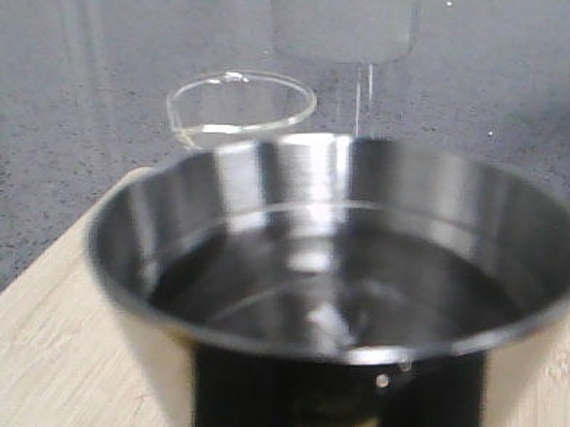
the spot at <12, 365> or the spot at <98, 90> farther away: the spot at <98, 90>
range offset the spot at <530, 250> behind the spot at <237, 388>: 0.028 m
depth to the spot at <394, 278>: 0.102 m
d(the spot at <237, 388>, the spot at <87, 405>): 0.164 m
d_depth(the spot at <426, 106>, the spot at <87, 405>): 0.232 m
